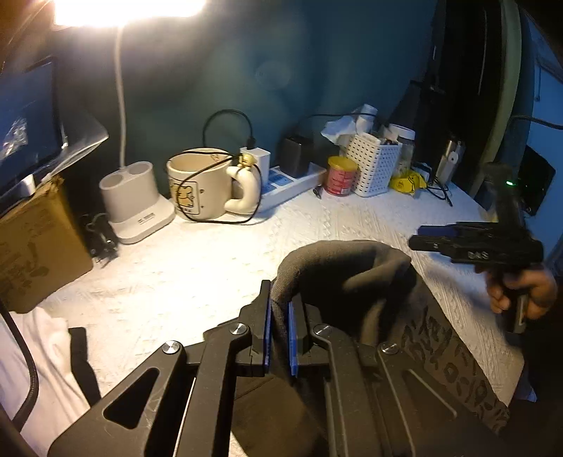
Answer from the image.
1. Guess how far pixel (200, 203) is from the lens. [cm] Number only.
27.1
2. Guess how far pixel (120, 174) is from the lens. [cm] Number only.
23.6
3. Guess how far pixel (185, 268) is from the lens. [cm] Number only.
22.5
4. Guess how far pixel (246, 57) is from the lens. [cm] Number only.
20.9
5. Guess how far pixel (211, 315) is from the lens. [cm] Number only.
18.9
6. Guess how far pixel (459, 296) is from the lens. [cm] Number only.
22.4
